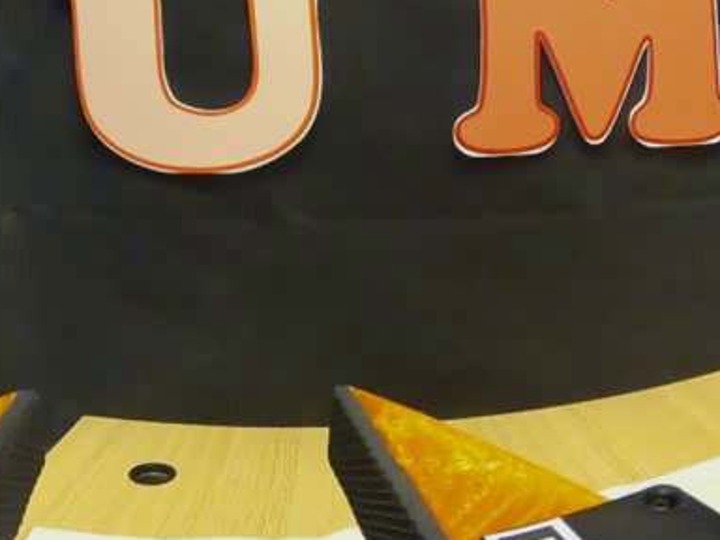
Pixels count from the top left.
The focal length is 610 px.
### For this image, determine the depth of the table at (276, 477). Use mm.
about 666 mm

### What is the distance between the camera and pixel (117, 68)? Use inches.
about 22.4 in

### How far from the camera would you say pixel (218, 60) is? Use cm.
about 58.6 cm

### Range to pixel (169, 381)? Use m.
about 0.726 m

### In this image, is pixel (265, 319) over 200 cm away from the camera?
no

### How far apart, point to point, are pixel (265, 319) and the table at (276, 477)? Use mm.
about 216 mm

